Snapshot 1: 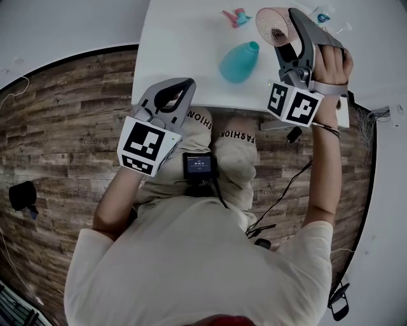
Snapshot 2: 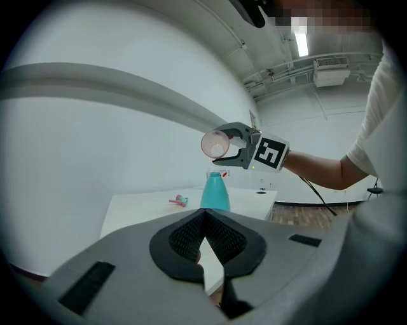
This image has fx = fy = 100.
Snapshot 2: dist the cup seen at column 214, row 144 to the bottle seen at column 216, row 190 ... 128 mm.
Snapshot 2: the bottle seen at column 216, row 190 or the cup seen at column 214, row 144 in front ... The bottle.
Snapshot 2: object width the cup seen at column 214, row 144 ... 79 mm.
